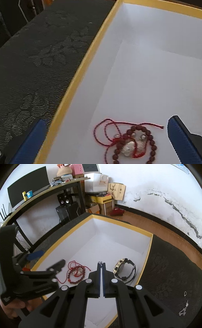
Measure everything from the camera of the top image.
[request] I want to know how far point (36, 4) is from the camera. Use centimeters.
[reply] Maybe 80.7 cm.
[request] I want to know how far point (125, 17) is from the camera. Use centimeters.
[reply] Maybe 27.8 cm.
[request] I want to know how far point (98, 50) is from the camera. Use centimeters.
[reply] Maybe 19.7 cm.
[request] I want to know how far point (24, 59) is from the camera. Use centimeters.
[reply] Maybe 32.5 cm.
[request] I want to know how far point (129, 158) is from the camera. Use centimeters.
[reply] Maybe 20.2 cm.
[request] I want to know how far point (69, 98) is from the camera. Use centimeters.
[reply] Maybe 14.7 cm.
